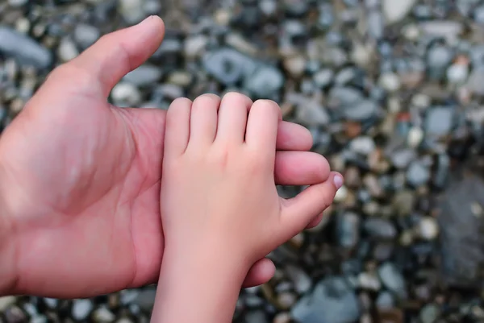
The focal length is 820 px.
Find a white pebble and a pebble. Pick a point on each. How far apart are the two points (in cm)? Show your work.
White pebble: pixel (126, 93), depth ≈ 74.3 cm
Pebble: pixel (442, 29), depth ≈ 76.7 cm
Offset across the image ≈ 30.1 cm
Depth offset = 76.7 - 74.3 = 2.4 cm
Distance = √(offset across the image² + depth offset²) = √(30.1² + 2.4²) = 30.2 cm
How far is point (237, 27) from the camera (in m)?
0.777
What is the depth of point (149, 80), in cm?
75.1
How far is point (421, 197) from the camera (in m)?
0.697
